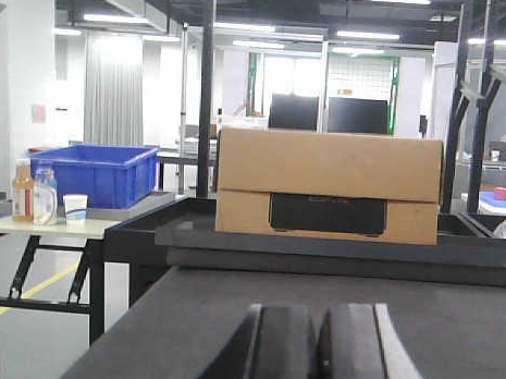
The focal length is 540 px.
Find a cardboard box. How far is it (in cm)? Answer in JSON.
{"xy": [329, 183], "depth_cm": 110.5}
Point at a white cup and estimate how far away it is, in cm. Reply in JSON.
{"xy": [75, 206], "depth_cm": 164.5}
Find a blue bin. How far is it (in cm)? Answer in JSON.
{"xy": [94, 174], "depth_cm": 172.4}
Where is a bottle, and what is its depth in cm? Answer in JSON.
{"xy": [23, 193], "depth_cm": 164.6}
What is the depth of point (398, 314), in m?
0.934
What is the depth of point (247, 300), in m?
0.980
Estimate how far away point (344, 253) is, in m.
1.143
